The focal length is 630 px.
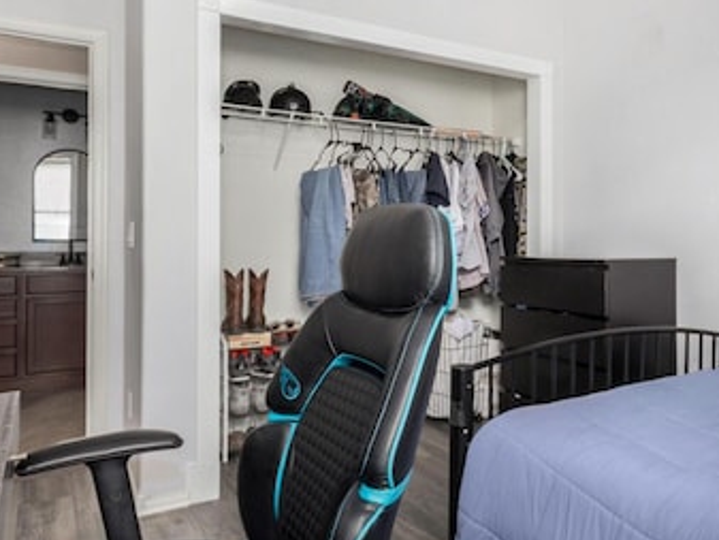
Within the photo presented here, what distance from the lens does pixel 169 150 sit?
262 centimetres

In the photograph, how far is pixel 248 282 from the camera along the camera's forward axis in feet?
11.9

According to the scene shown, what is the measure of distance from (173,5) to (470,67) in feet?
4.82

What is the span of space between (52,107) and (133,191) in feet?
10.5

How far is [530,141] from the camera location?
11.5 feet

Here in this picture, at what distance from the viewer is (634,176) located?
9.61 ft

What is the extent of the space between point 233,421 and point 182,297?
106 cm

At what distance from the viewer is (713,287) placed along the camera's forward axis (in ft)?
8.37

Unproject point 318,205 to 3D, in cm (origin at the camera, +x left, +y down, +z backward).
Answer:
(20, -36, -351)

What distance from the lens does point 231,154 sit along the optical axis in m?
3.64

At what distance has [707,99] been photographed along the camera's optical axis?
2513 millimetres

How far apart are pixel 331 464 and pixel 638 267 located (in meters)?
1.90

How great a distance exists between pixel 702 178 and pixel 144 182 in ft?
7.66

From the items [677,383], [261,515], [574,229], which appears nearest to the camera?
[261,515]

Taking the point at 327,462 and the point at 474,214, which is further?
the point at 474,214

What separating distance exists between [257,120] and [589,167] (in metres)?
1.88

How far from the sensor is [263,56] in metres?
3.69

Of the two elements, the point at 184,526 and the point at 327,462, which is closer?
the point at 327,462

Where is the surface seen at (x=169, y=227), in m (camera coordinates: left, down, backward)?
(0.72, -0.18, -2.64)

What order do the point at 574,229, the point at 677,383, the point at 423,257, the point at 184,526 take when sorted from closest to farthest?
the point at 423,257, the point at 677,383, the point at 184,526, the point at 574,229

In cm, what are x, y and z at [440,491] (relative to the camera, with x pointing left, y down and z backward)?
(-36, 91, -272)

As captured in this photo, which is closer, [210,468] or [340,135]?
[210,468]

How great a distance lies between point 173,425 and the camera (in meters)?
2.75
